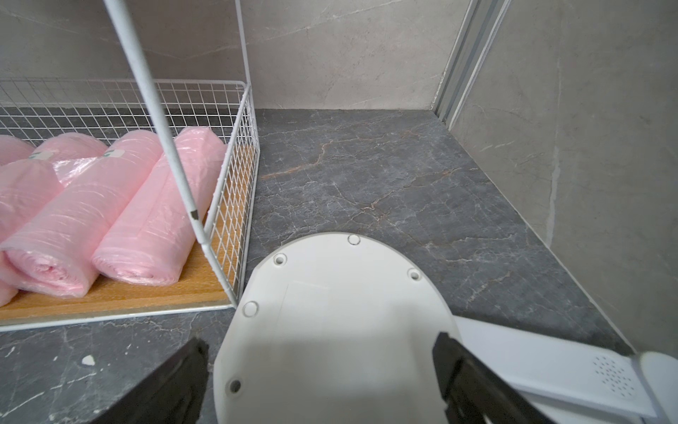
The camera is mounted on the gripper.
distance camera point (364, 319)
About 126 mm from the camera.
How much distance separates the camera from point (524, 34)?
The camera is 312 mm from point (524, 34).
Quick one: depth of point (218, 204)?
142 mm.
